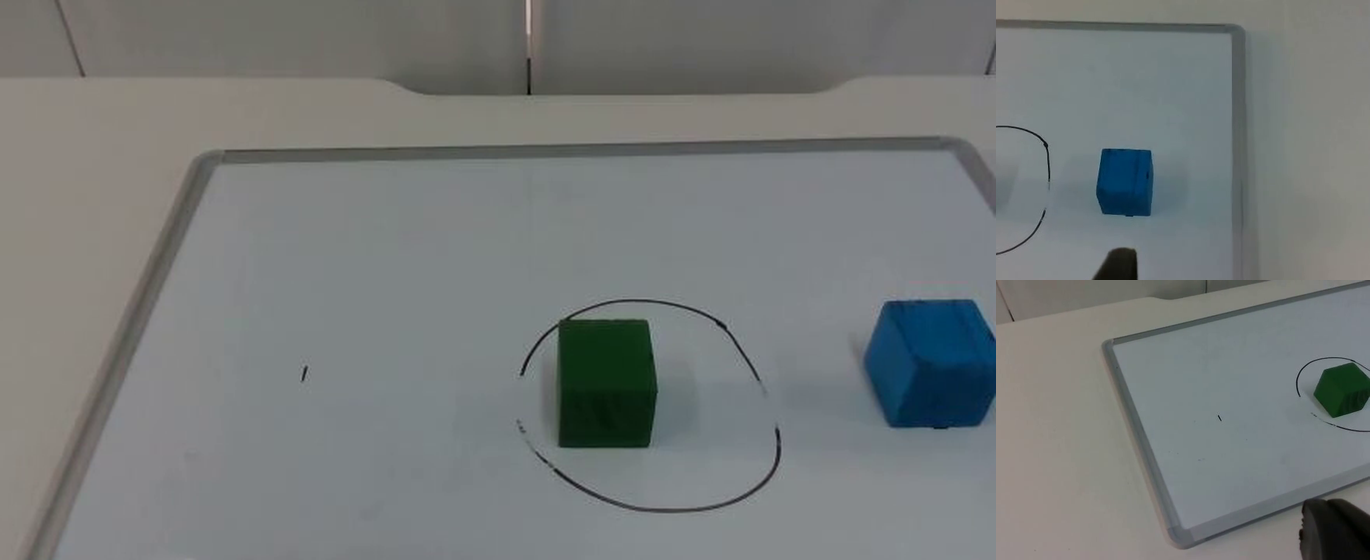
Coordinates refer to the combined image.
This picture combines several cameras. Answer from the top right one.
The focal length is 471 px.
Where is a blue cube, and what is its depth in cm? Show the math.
Position in the image: (1125, 181)
Opposite edges: (1123, 215), (1125, 149)
Size in the image = sqrt((1125 - 1123)**2 + (215 - 149)**2) = 66 px
Physical size ~ 6.7 cm
Depth = focal length * physical size / size in the image = 471 * 6.7 / 66 = 47.8 cm
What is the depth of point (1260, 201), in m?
0.48
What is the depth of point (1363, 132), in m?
0.52
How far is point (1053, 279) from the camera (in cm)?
44.8
